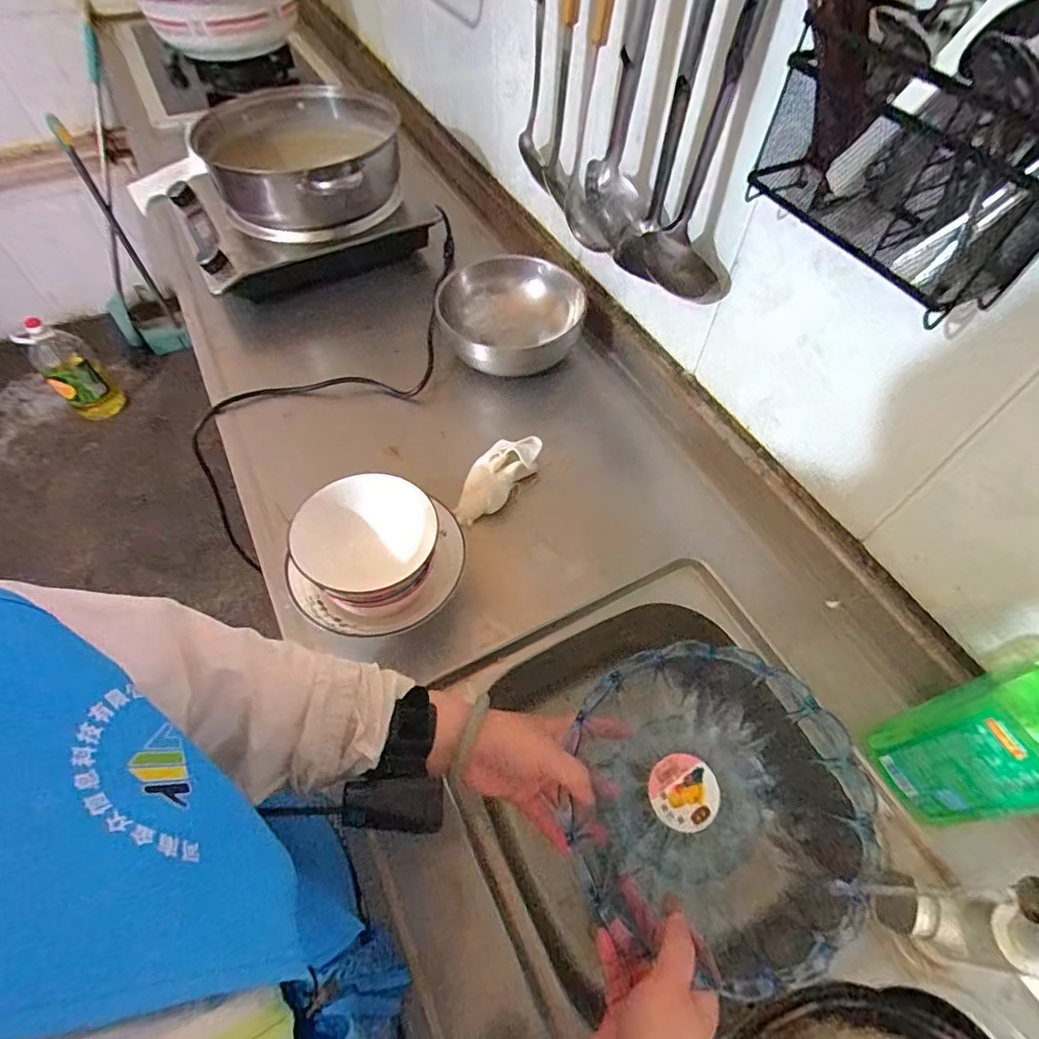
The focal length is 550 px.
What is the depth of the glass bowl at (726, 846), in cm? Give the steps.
Opposite edges: (733, 645), (733, 1003)
True size ≈ 30.5 cm
Apparent size = 1003 − 645 = 358 px
Depth = focal length × true size ÷ apparent size = 550 × 30.5 ÷ 358 = 46.9 cm
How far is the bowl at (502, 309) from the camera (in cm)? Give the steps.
Opposite edges: (435, 313), (586, 313)
True size ≈ 22.6 cm
Apparent size = 586 − 435 = 151 px
Depth = focal length × true size ÷ apparent size = 550 × 22.6 ÷ 151 = 82.3 cm
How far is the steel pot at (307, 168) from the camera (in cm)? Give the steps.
Opposite edges: (188, 148), (399, 148)
True size ≈ 34.6 cm
Apparent size = 399 − 188 = 211 px
Depth = focal length × true size ÷ apparent size = 550 × 34.6 ÷ 211 = 90.2 cm
